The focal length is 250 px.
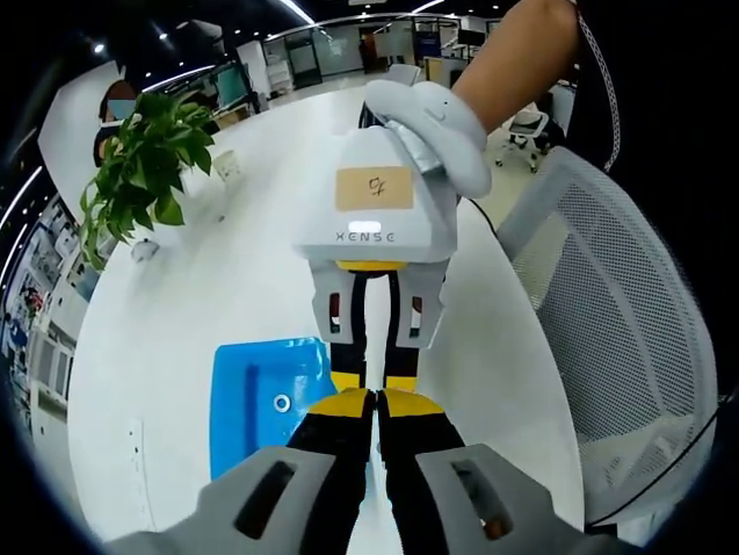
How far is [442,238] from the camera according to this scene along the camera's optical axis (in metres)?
0.08

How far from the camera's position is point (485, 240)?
1.016ft

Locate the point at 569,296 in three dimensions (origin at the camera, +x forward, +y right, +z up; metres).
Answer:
(0.241, 0.260, -0.025)

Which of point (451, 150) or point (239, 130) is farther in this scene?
point (239, 130)

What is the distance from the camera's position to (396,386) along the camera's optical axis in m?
0.15

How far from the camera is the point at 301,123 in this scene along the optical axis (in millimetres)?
772

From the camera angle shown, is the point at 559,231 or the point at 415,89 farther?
the point at 559,231

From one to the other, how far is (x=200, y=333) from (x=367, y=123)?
0.34 meters

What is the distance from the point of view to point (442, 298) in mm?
269

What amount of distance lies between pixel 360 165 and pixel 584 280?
0.992ft

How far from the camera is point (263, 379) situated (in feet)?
0.78

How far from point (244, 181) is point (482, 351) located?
62.6 cm

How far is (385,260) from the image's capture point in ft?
0.28

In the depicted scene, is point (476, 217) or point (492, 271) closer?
point (492, 271)

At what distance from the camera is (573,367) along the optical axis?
22.3cm

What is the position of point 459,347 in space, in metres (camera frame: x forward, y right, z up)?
(0.232, 0.093, -0.072)

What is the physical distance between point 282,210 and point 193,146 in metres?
0.23

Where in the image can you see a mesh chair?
[624,348]
